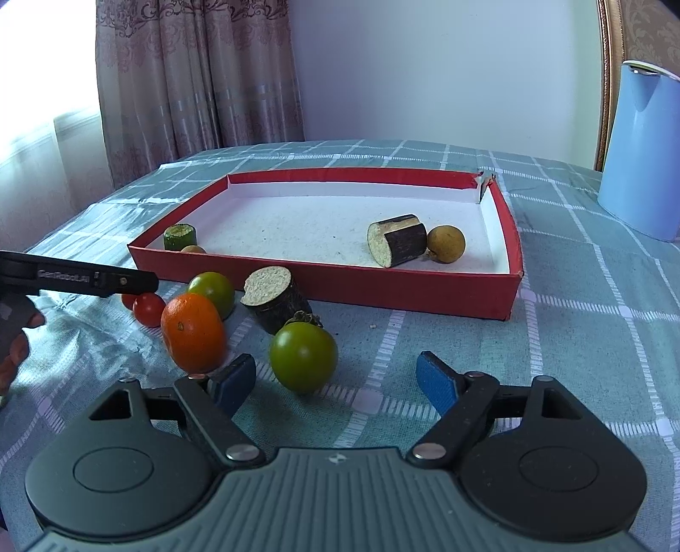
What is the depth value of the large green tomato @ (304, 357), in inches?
About 5.6 in.
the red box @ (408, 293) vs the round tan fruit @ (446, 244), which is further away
The round tan fruit.
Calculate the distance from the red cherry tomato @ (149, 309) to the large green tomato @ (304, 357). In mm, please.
About 131 mm.
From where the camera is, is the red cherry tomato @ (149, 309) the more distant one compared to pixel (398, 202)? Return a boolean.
False
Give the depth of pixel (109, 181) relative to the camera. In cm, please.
About 77.9 cm.
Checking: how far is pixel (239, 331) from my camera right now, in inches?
About 7.7 in.
